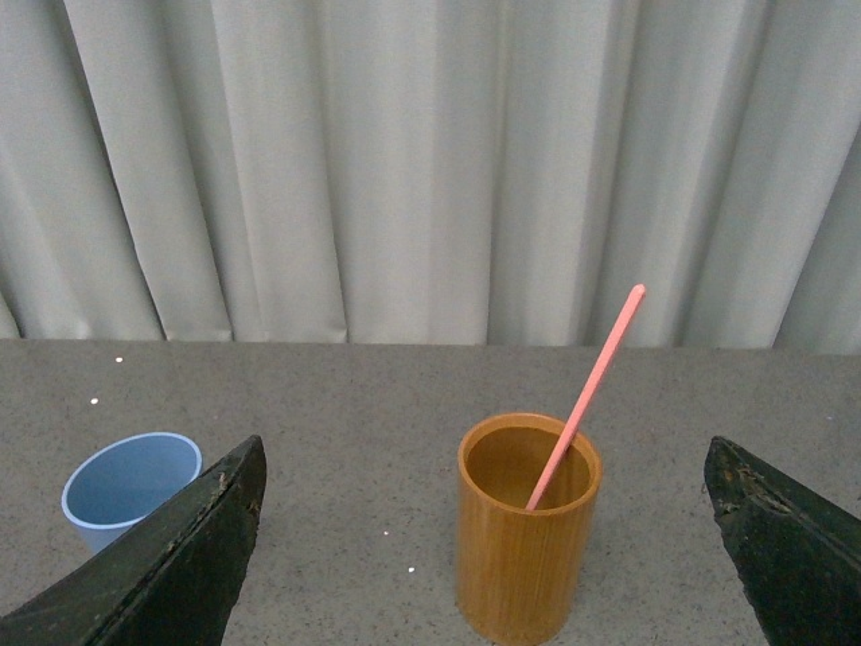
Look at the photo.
Look at the light brown wooden holder seen at (518,555): is the blue cup seen at (121,485) to its left or its right in the photo? Answer: Left
Left or right in the image: which way should the salmon-pink chopstick seen at (638,292) be moved to line up with the gripper? Answer: Left
If the gripper were moved 40 cm forward, would its fingertips pass beyond the blue cup seen at (121,485)? Answer: Yep
Which vertical direction in the image should the gripper move in to line up with the light brown wooden holder seen at (518,555)? Answer: Down
is the salmon-pink chopstick seen at (638,292) down or up from the light brown wooden holder seen at (518,555) in the frame Answer: Up
Which way in the image, up or down, should the robot move the salmon-pink chopstick seen at (638,292) to put it at the blue cup seen at (121,485)? Answer: Down
